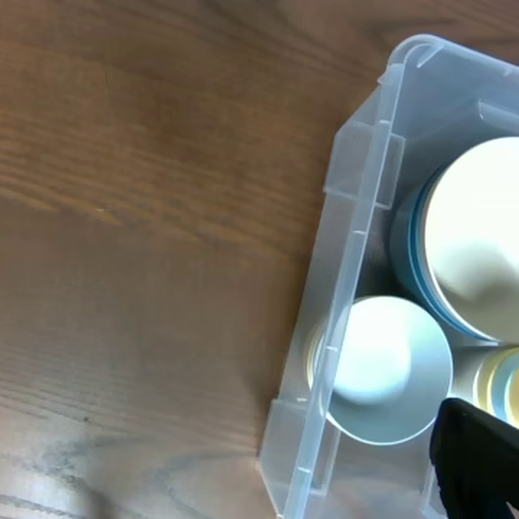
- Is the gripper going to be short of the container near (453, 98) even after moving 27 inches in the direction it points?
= nope
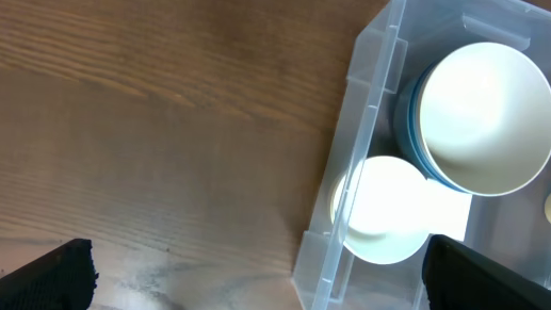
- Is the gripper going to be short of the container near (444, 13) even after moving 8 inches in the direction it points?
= yep
